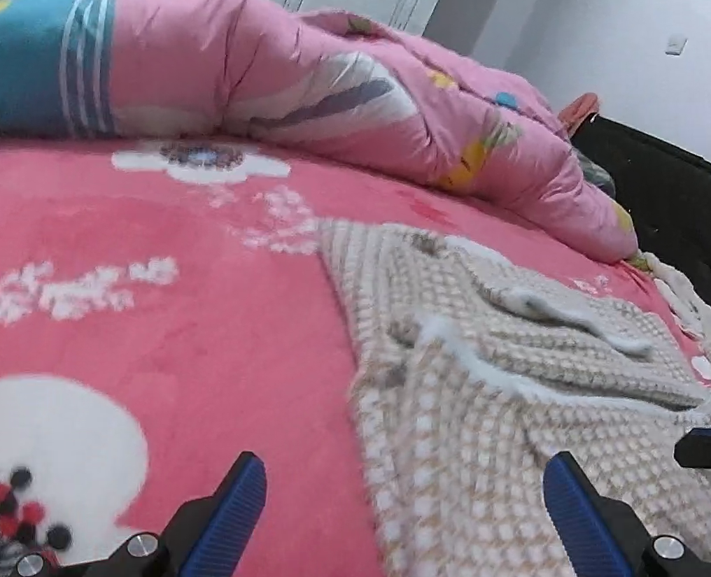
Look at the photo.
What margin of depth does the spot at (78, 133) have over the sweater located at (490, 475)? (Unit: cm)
Around 28.9 centimetres.
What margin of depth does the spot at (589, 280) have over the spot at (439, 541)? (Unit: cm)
Around 53.1 centimetres.
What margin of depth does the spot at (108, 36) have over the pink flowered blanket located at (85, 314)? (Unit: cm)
Around 20.3 centimetres.
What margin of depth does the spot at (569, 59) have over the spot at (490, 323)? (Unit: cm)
Around 136.6 centimetres.
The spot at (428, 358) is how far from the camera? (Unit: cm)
Around 24.5 centimetres.
